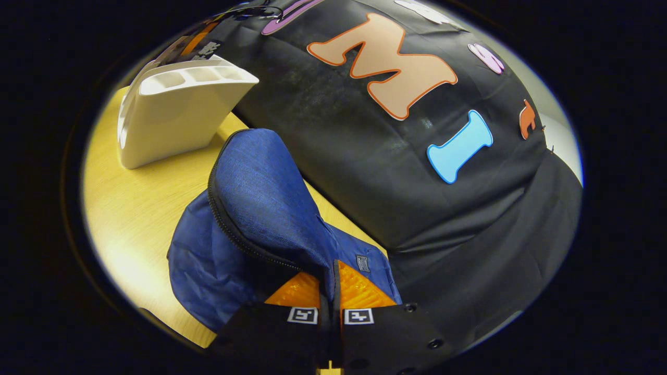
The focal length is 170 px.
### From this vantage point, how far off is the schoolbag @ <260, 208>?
3.9 inches

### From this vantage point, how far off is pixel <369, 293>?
3.4 inches

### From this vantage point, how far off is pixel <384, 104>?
15.0 inches

